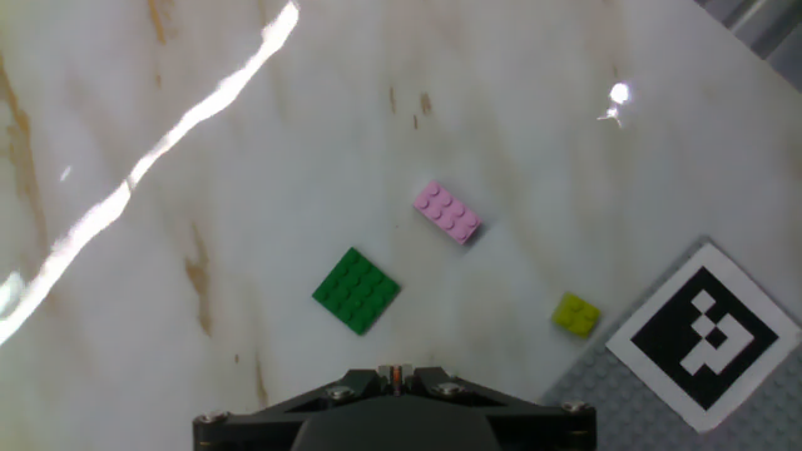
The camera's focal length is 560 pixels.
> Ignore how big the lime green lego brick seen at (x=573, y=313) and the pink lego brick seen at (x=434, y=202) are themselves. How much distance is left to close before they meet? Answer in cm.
5.3 cm.
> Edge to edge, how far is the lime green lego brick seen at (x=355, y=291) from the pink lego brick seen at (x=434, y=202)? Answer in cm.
3.5 cm.
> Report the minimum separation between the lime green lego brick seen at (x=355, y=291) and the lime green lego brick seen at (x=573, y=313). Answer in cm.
7.6 cm.
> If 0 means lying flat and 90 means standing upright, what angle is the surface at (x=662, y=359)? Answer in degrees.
1°.
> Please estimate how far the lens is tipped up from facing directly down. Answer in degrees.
3°.
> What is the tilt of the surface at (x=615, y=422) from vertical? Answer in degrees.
89°.
